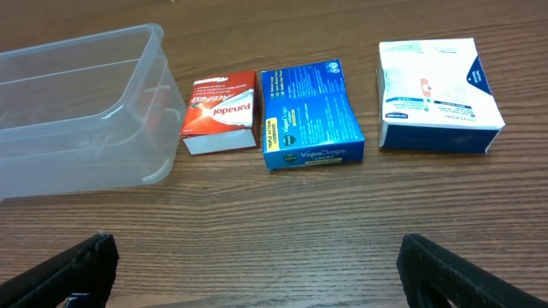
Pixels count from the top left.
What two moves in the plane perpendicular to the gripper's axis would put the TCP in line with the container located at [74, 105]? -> left 219 millimeters; down 37 millimeters
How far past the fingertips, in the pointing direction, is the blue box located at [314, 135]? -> approximately 153 millimeters
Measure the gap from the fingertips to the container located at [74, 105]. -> approximately 350 millimeters
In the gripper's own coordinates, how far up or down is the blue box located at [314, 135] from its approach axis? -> down 25 millimeters
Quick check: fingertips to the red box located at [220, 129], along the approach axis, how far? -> approximately 183 millimeters
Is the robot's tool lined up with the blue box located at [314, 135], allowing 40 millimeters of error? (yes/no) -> no
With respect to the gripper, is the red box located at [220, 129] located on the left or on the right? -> left
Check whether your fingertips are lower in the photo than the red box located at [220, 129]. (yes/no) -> yes
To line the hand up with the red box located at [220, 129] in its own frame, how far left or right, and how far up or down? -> left 31 millimeters; down 32 millimeters
